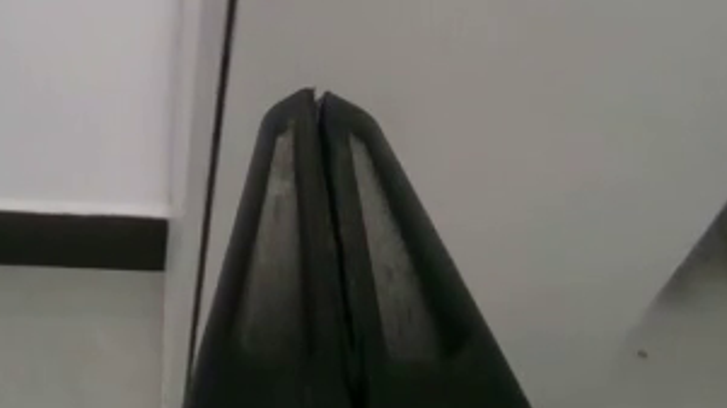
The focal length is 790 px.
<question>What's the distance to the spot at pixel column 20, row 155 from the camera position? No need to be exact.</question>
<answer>Around 62 centimeters</answer>
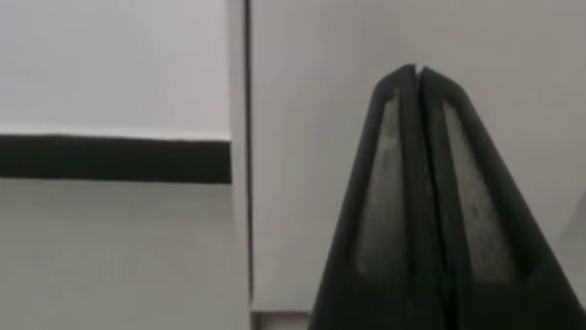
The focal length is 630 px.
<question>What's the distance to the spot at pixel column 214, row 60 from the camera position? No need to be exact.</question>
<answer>Around 68 centimeters</answer>
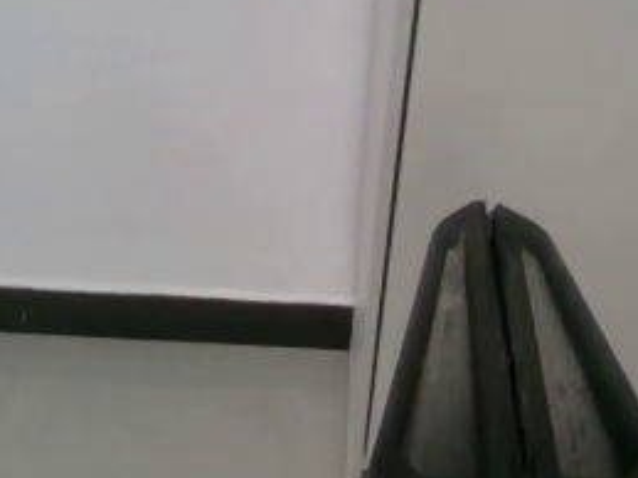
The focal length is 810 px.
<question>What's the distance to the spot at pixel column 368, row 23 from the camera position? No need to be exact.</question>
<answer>Around 68 centimeters</answer>
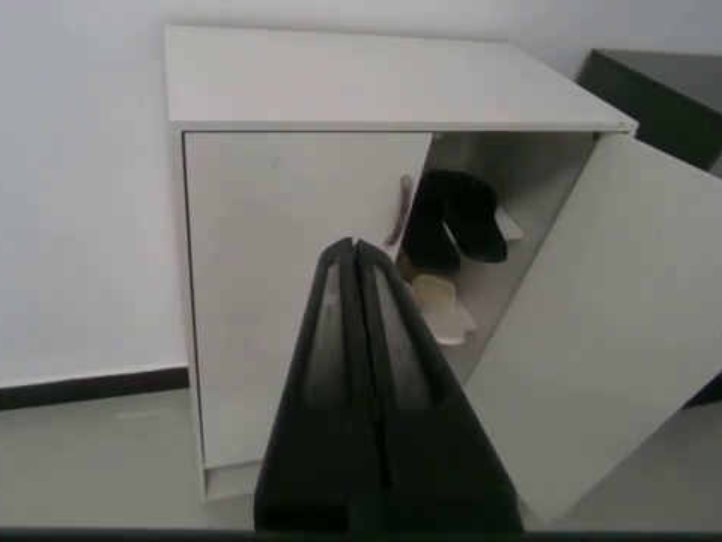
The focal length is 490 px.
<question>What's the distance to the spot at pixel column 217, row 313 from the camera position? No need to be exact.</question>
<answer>Around 54 centimeters</answer>
